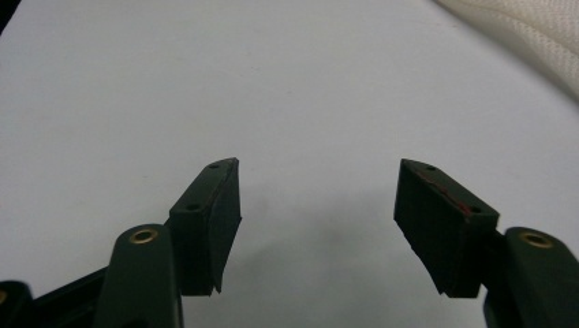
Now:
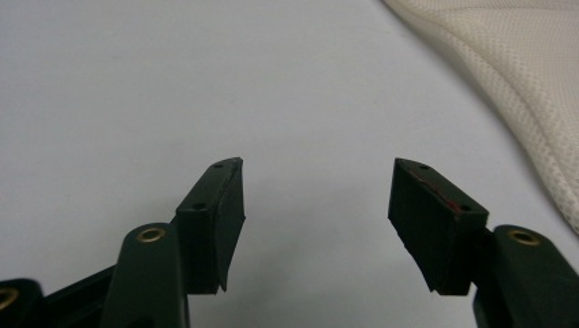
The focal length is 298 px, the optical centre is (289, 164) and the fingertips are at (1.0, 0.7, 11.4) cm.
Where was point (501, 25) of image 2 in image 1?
[568, 3]
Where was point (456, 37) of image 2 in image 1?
[517, 20]
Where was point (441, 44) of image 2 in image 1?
[499, 30]
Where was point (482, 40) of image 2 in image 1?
[548, 19]
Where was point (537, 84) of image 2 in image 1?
out of view
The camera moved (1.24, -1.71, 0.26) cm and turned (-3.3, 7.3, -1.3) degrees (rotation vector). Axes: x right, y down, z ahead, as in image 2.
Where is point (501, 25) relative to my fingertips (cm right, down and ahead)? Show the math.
Same point in image 1: (568, 3)
Lens distortion: small, but the point shifts too little to triangulate reliably
Estimated depth ≈ 24.4 cm
Right of the camera ≈ 17.6 cm
Down from the camera ≈ -11.5 cm
From the fingertips = (right, down, depth) - fingertips = (17.6, -11.5, 24.4) - (1.0, 0.7, 11.4) = (16.6, -12.2, 13.0) cm
Between the fingers? no
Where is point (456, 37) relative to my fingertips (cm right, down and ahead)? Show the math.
Same point in image 1: (517, 20)
Lens distortion: small
Without the rotation = (517, 20) rotated by (3.3, -7.3, 1.3) degrees = (470, 16)
Parallax in y = 16 - 37 = -21 px
Pixels from centre = 16 - 164 = -148 px
Depth = (focal length * move down - pixels from centre * move ahead) / parallax = (298 * (-1.71) - (-148) * 0.26) / (-21) = (-509.58 - (-38.48)) / (-21) = -471.1 / (-21) = 22.4 cm
Right of the camera ≈ 12.7 cm
Down from the camera ≈ -9.7 cm
From the fingertips = (right, down, depth) - fingertips = (12.7, -9.7, 22.4) - (1.0, 0.7, 11.4) = (11.7, -10.4, 11.0) cm
Between the fingers? no
